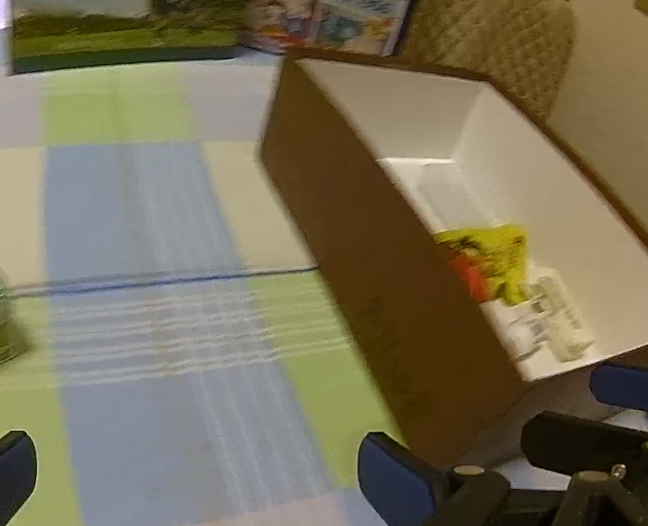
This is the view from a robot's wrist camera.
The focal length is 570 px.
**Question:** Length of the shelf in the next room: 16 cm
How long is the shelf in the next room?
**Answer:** 16 cm

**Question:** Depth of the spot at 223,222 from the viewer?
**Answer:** 0.45 metres

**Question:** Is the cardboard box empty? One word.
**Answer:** No

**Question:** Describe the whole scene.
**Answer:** A brown cardboard box with a white interior stands open on a blue, green and cream checked cloth, holding a yellow packet and some white items. Dark gripper fingers with blue pads show along the bottom. Behind the box are colourful printed items and a beige quilted surface.

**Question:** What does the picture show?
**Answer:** An open cardboard box with a few items inside sits on a checked tablecloth, with gripper fingers at the bottom edge.

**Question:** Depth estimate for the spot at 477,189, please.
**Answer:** 0.61 metres

